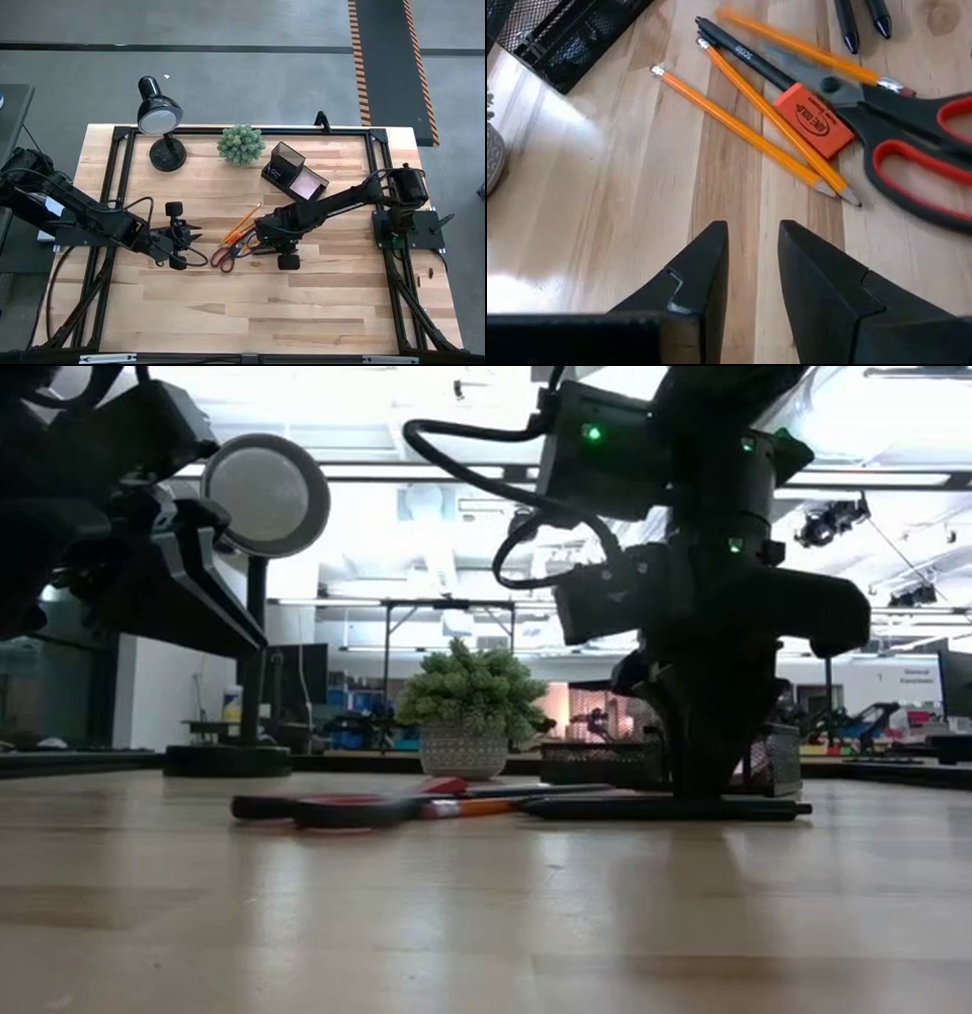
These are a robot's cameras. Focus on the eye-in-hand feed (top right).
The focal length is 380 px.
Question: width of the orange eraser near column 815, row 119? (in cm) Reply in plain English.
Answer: To fit around the orange eraser near column 815, row 119, the fingers should spread 2 cm.

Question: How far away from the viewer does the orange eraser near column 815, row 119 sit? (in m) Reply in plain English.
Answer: Relative to the camera, the orange eraser near column 815, row 119 sits at a depth of 0.21 m.

